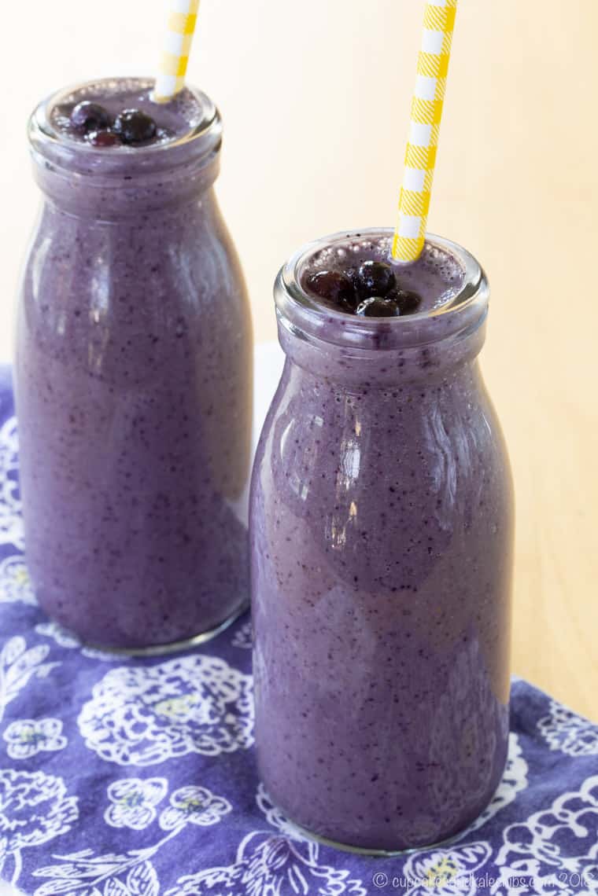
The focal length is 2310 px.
Q: Does a 0.027 m opening suffice to grasp the clear glass bottle located at [380, 571] across its width? Yes or no?
A: No
Q: depth of the bottle base located at [370, 850]
(Unit: m) A rough figure will do. Digits only.
A: 0.57
Q: I'd like the real length of the clear glass bottle located at [380, 571], please. (Unit: m) A rough figure will do. Digits only.
A: 0.14
Q: Could you tell me the width of the bottle neck located at [382, 337], in m? A rough figure will do. Digits only.
A: 0.05
Q: Could you tell me how long the bottle lip located at [373, 328] is in the real world, in m? A rough figure will do. Digits only.
A: 0.05
Q: I'd like to know the distance between the bottle base located at [370, 850] and the clear glass bottle located at [380, 571]. (Unit: m) A rough figure will do. Digits only.
A: 0.08
